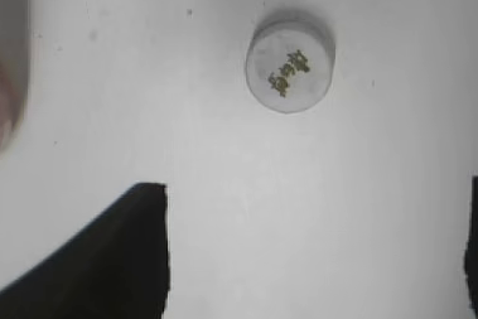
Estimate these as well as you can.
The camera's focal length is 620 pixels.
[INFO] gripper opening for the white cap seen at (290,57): 28 mm
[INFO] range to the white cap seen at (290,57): 198 mm
